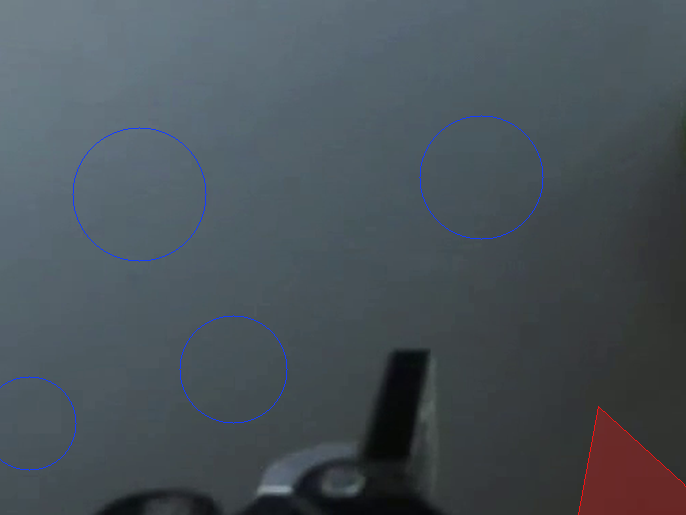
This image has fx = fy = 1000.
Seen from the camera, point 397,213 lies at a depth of 15.4 in.
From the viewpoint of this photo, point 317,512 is 4.4 in away.
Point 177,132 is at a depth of 15.9 in.
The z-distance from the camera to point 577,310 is 15.1 in.
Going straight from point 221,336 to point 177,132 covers 3.3 in.
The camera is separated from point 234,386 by 16.7 in.
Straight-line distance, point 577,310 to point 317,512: 11.3 in.
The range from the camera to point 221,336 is 16.6 in.
